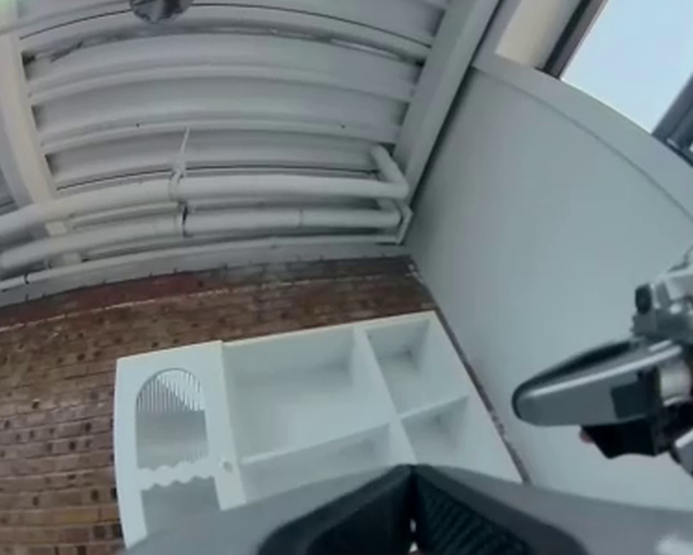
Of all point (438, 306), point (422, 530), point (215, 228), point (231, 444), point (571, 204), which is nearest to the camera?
point (422, 530)

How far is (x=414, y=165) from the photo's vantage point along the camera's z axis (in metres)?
1.49

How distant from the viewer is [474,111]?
1.18 metres

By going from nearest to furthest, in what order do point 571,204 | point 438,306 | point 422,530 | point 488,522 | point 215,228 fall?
point 488,522, point 422,530, point 571,204, point 215,228, point 438,306

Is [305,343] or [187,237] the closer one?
[305,343]

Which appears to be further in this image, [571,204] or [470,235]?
[470,235]

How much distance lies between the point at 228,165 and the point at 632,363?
172.8 centimetres

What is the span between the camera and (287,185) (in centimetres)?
120.5

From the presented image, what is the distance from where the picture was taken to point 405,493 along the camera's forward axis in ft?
0.27

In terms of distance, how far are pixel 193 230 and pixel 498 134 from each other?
1.38 metres

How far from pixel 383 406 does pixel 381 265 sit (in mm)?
1036

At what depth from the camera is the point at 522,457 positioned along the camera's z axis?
0.88 metres

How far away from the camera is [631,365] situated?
0.282 feet

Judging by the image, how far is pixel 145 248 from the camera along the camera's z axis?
49.30 inches

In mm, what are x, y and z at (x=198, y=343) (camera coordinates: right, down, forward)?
(-646, 263, 1145)

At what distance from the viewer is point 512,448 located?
931 mm

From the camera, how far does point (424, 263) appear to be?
5.297 feet

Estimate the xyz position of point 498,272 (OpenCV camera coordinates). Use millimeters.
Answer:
(646, -36, 1092)

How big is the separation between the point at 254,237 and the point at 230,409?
2.981 ft

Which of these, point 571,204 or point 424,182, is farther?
point 424,182

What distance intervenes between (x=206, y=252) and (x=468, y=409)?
137.3 cm

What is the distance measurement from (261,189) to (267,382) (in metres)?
0.77

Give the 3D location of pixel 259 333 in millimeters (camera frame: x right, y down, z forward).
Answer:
(-391, 242, 1222)
